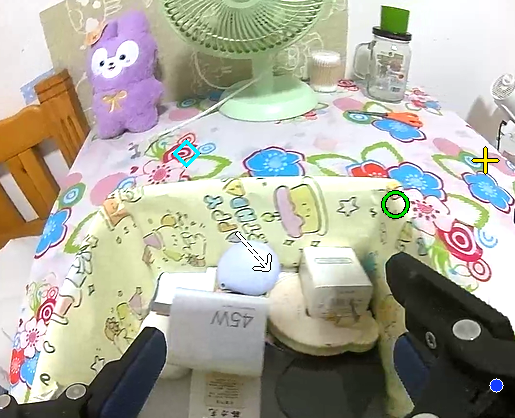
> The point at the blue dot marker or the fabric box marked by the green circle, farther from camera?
the fabric box marked by the green circle
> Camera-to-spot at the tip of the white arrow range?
19.8 cm
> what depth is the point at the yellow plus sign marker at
35.6 cm
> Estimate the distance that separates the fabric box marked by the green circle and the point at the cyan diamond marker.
30.7 cm
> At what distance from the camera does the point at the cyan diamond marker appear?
40.1 cm
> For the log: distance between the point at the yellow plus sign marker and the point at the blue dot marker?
45.8 cm
